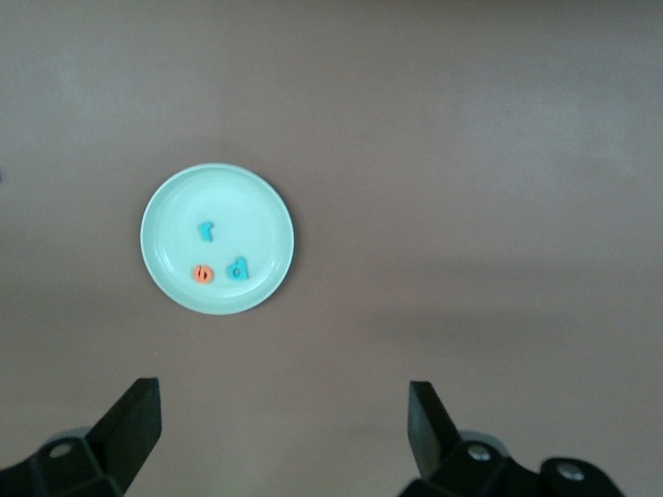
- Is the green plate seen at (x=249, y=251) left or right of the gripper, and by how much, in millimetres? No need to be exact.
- left: 76 mm
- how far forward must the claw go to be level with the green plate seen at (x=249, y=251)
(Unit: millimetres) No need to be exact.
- ~413 mm
